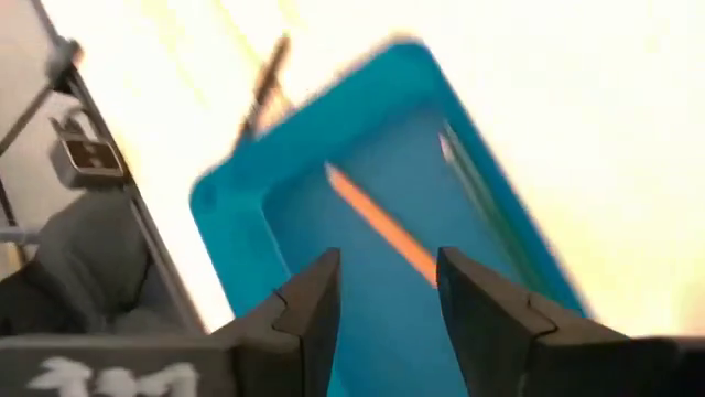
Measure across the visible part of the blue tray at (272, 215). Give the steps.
Physical span ≈ 20.6 cm
Opposite edges: (289, 118), (461, 376)
Span in pixels = √((461 - 289)² + (376 - 118)²) = 310 px
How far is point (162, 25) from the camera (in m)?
0.37
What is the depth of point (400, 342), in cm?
25.4
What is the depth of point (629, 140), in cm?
21.1
